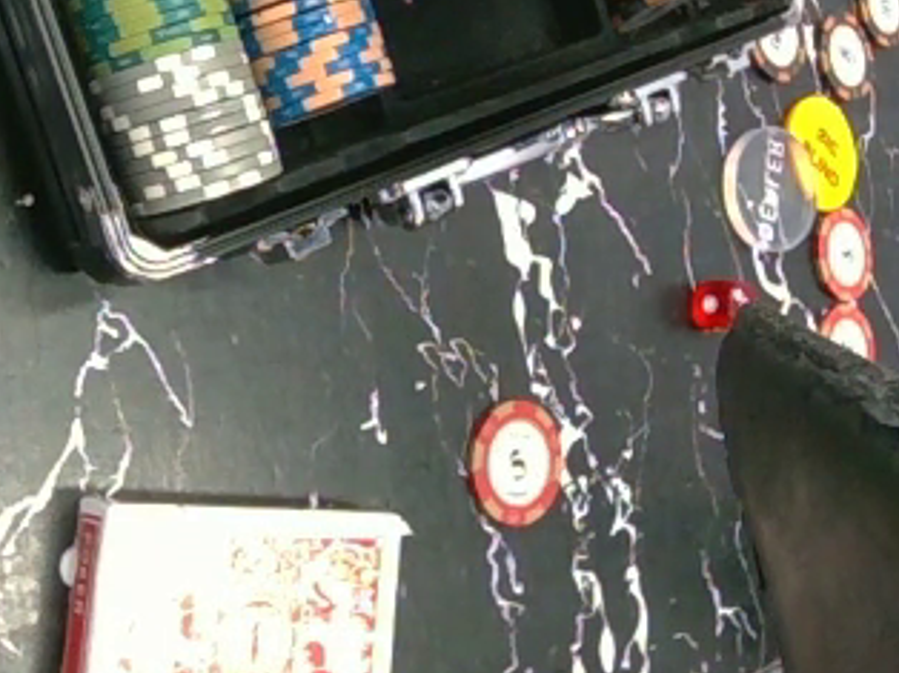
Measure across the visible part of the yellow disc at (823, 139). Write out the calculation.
Physical span ≈ 5.0 cm
Opposite edges: (816, 94), (834, 210)
Apparent span = √((834 - 816)² + (210 - 94)²) = 117 px
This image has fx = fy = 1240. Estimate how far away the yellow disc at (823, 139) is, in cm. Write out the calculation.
Depth = focal length × physical span / apparent span = 1240 × 5.0 / 117 = 53.0 cm
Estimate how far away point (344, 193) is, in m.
0.32
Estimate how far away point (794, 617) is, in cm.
12.1
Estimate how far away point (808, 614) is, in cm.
11.7
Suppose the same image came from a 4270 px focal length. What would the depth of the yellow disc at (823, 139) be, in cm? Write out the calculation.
Depth = focal length × physical span / apparent span = 4270 × 5.0 / 117 = 182.5 cm
